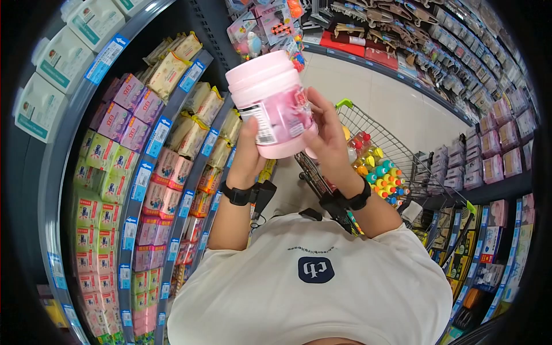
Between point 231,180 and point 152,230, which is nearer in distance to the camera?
point 231,180

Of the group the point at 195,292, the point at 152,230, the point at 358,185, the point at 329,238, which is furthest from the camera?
the point at 152,230

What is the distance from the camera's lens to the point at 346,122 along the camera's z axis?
951mm

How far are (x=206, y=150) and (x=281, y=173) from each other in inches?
40.25

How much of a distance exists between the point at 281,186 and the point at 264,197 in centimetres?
120.3

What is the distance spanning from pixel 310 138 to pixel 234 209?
0.20 meters

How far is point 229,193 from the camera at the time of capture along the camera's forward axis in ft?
1.07

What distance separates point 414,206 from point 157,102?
3.628ft

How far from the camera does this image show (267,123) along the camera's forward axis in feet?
0.77

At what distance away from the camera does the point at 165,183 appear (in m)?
0.46

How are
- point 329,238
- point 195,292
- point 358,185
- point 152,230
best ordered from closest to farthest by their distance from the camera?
1. point 195,292
2. point 358,185
3. point 329,238
4. point 152,230

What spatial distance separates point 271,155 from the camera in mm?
270

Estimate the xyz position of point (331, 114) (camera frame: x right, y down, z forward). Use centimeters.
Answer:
(8.4, -8.6, 25.0)

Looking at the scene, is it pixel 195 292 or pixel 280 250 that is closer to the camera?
pixel 195 292

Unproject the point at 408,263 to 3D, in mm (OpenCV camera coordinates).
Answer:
(211, 147, 192)

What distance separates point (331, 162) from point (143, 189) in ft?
1.35

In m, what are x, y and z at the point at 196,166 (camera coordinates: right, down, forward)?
(-0.266, -0.014, 0.550)

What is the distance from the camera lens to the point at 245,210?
0.35m

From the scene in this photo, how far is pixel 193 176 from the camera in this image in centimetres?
54.8

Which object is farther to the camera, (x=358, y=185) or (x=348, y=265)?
(x=358, y=185)

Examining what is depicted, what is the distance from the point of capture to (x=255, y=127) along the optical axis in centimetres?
24.2

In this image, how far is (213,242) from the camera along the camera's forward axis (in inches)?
13.87

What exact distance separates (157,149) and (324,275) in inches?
16.97
